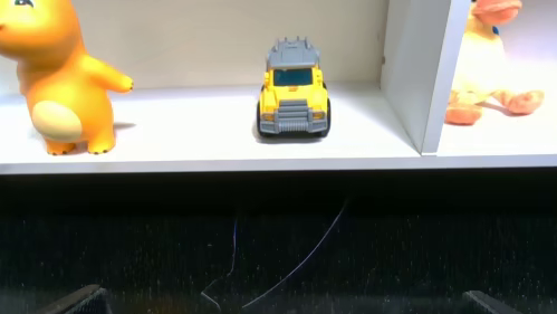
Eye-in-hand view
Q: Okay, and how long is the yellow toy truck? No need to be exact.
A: 83 millimeters
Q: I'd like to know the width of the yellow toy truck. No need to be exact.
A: 56 millimeters
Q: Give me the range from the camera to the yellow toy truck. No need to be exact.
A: 307 millimeters
